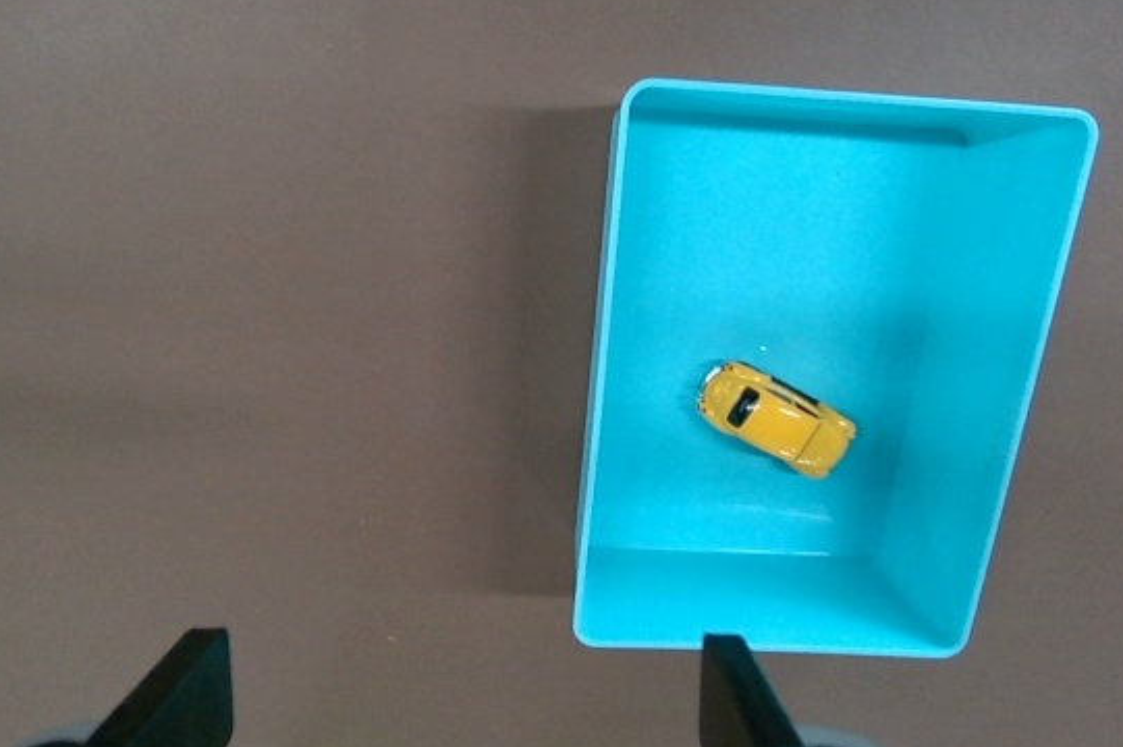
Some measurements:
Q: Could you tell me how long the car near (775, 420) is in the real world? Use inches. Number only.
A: 4.0
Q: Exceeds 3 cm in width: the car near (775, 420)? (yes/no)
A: yes
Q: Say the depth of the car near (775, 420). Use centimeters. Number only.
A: 50.4
